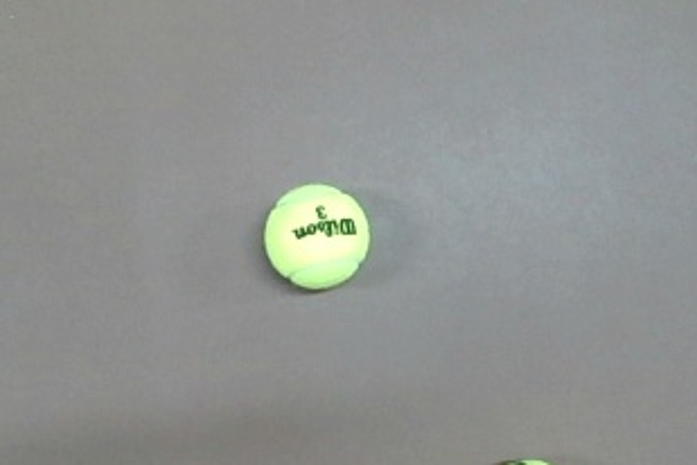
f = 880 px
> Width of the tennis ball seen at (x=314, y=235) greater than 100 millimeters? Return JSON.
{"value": false}
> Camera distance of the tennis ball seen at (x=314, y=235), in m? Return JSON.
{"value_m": 0.551}
